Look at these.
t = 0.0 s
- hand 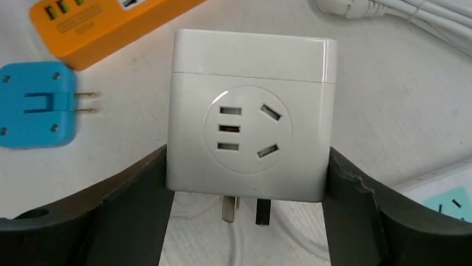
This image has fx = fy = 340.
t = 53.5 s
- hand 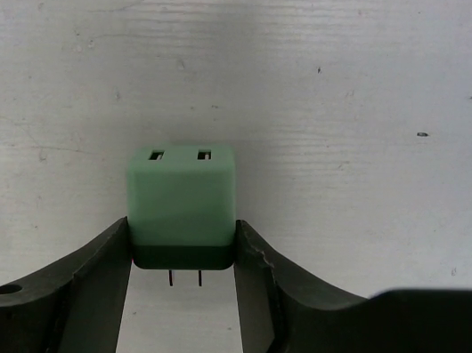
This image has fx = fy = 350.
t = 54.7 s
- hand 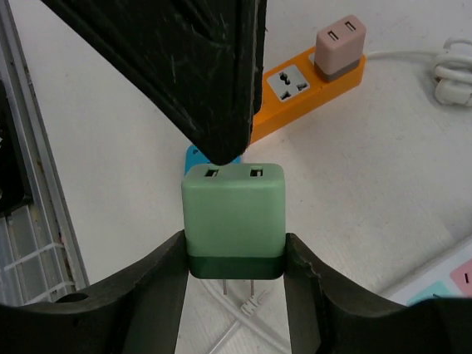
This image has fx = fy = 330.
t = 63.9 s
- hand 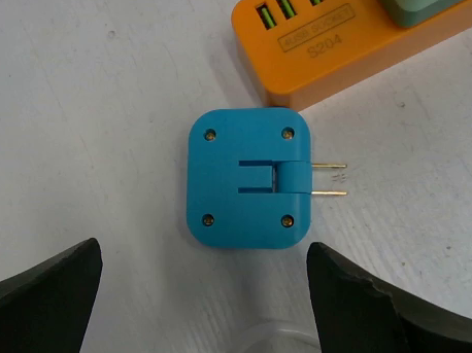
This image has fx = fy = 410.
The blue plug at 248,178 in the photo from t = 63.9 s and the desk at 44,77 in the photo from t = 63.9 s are one hundred thirty-three millimetres apart.
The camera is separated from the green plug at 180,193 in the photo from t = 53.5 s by one hundred twenty-six millimetres.
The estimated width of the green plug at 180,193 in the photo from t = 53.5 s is forty millimetres.
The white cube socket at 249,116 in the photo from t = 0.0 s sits one hundred seventeen millimetres from the camera.
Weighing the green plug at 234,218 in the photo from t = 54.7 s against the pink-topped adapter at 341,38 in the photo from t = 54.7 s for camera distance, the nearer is the green plug.
